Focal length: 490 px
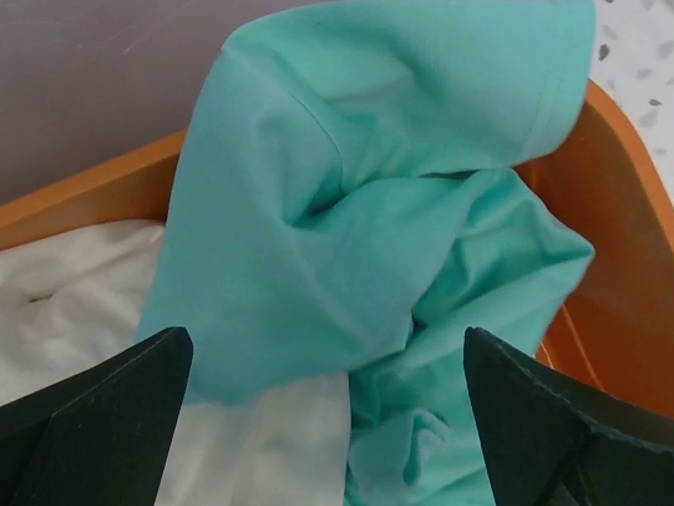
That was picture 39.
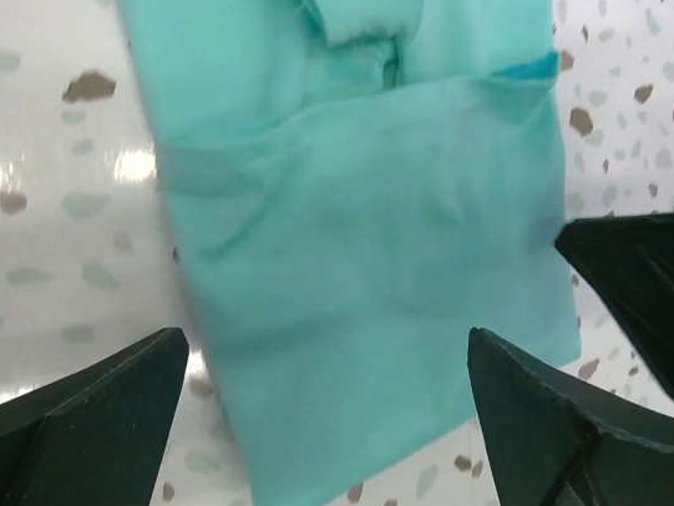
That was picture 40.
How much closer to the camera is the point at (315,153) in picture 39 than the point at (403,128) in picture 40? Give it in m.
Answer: 0.046 m.
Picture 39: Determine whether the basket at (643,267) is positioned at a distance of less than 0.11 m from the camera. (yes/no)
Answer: No.
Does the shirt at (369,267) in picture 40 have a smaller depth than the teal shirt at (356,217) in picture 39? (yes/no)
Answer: No.
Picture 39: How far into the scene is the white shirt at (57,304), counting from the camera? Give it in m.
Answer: 0.182 m.
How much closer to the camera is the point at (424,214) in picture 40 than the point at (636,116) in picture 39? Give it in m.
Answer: 0.114 m.
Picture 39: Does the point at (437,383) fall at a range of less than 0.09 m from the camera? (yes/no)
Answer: No.
